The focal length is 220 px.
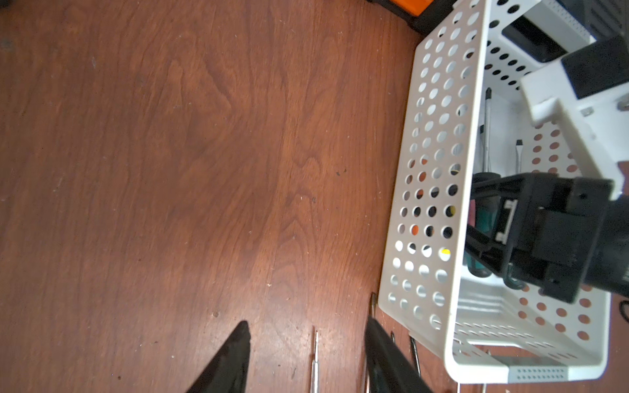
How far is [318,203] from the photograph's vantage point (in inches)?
8.04

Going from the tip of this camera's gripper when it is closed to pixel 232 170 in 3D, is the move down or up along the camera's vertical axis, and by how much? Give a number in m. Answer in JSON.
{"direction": "up", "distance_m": 0.075}

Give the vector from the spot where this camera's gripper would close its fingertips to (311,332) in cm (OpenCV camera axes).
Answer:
(0.2, 5.8, 10.2)

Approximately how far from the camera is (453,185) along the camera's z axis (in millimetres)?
164

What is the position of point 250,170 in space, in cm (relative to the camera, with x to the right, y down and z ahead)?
(-5.0, -2.5, 18.5)

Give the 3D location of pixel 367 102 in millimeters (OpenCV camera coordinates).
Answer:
(59, -95, 227)

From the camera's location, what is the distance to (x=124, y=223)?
0.510 ft

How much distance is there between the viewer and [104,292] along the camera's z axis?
5.90 inches

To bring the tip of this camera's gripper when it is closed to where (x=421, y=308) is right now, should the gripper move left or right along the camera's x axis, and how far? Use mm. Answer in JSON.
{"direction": "right", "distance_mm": 86}

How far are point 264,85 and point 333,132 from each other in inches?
2.87

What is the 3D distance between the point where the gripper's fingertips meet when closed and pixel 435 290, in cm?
11.1

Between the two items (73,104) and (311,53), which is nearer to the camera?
(73,104)

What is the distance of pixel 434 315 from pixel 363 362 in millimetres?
96

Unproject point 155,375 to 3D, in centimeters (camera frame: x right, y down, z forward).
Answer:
(-11.0, 11.6, 15.7)

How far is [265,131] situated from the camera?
192 millimetres

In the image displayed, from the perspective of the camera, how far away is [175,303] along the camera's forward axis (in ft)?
0.536

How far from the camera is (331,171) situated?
0.690 feet

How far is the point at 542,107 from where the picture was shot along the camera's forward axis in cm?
16.5

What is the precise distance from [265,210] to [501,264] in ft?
0.643

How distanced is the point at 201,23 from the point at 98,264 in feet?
0.609

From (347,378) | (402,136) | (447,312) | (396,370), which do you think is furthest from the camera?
(402,136)

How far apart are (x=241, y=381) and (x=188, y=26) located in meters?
0.226

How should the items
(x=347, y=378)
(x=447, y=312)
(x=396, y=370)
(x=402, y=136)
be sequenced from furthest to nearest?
(x=402, y=136)
(x=347, y=378)
(x=447, y=312)
(x=396, y=370)

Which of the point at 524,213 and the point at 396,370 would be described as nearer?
the point at 396,370

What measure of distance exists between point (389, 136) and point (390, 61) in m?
0.077

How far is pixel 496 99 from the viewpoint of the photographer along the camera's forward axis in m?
0.284

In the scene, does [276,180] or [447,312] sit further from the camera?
[276,180]
